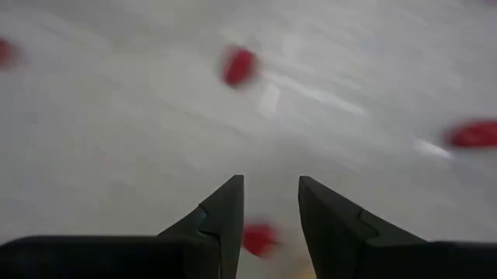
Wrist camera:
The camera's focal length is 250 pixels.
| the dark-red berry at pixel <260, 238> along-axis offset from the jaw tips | 11 centimetres |
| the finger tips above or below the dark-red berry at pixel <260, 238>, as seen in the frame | above |
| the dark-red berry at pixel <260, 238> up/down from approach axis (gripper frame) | down 13 centimetres |
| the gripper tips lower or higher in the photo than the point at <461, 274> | higher |
